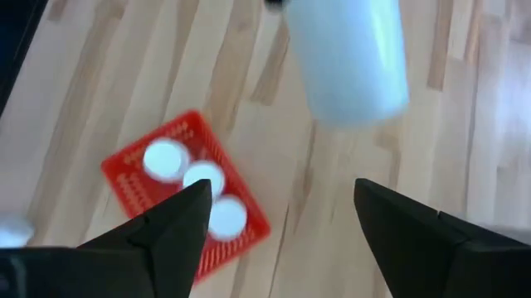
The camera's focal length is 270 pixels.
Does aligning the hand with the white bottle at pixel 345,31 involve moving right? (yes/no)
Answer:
Yes.
